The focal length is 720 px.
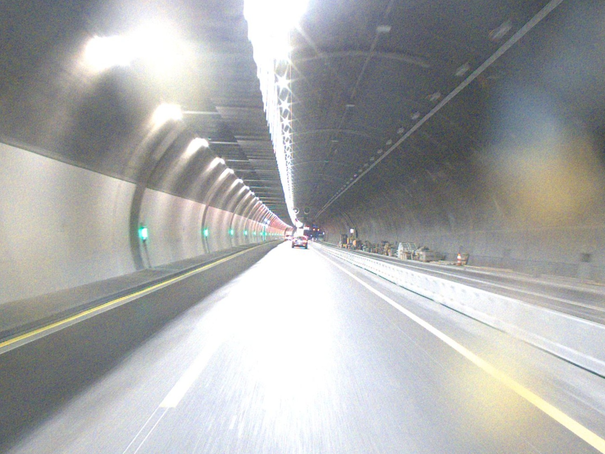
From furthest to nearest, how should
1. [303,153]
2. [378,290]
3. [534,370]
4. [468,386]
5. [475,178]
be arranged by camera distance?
[303,153], [475,178], [378,290], [534,370], [468,386]

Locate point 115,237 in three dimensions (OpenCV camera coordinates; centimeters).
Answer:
(-612, 33, 2365)

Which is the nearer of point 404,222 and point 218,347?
point 218,347

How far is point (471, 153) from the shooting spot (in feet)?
119

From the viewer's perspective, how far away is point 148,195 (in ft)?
92.4

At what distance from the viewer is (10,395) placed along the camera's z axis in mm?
6854

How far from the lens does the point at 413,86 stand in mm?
31352

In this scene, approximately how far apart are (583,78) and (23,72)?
15.5 metres

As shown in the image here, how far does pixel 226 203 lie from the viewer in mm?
56901

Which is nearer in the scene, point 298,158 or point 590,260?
point 590,260

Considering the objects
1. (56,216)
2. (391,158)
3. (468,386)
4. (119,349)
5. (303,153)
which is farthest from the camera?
(303,153)

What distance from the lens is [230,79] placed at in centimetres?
1904

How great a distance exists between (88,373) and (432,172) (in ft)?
132

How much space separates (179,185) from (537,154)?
1610 centimetres

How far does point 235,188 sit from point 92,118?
125 feet

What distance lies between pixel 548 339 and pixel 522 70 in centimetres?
1542

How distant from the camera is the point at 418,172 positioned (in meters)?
50.2

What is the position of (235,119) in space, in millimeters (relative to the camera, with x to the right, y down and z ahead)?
(-2367, -3619, 25480)

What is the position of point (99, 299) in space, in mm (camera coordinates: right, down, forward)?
(-4393, 1505, 15595)

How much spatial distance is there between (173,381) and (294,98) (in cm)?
2811

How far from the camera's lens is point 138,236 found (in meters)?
27.1

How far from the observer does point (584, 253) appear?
89.1ft

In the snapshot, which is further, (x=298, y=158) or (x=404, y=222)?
(x=404, y=222)
